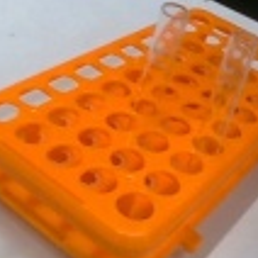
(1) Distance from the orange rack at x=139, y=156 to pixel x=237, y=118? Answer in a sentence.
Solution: The 3D distance between pixel x=237, y=118 and the orange rack at x=139, y=156 comes to 87 mm.
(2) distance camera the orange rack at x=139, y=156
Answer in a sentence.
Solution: The distance between the lens and the orange rack at x=139, y=156 is 279 mm.
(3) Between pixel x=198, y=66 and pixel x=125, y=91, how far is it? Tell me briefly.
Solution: distance from pixel x=125, y=91 to pixel x=198, y=66 is roughly 65 mm
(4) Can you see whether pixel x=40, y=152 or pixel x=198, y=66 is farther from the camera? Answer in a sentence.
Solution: Between pixel x=198, y=66 and pixel x=40, y=152, the one that lies farther from the camera is pixel x=198, y=66.
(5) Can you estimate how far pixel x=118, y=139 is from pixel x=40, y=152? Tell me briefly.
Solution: Between pixel x=40, y=152 and pixel x=118, y=139, the distance is 42 mm.
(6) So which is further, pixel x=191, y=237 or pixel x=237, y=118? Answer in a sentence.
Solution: In terms of distance to the camera, between pixel x=191, y=237 and pixel x=237, y=118 the larger belongs to pixel x=237, y=118.
